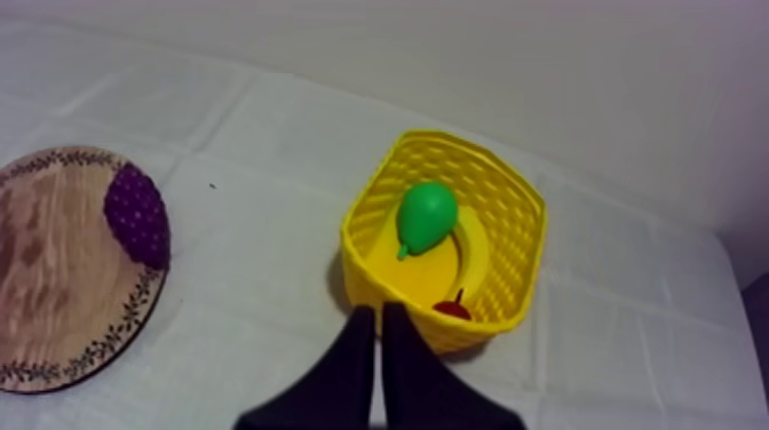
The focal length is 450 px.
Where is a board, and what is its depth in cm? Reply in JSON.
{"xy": [50, 280], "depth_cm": 34.5}
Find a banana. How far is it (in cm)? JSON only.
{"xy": [469, 251], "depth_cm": 48.1}
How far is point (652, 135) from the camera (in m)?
0.610
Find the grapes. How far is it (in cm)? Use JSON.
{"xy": [137, 213], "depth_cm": 36.4}
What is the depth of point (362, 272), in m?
0.343
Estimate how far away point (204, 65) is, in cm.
59.6
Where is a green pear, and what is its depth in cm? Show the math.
Position in the image: (423, 219)
Edges: (426, 183), (429, 249)
Span in the image = sqrt((429 - 426)^2 + (249 - 183)^2) = 66 px
True span: about 7.2 cm
Depth = focal length * true span / span in the image = 450 * 7.2 / 66 = 49.1 cm
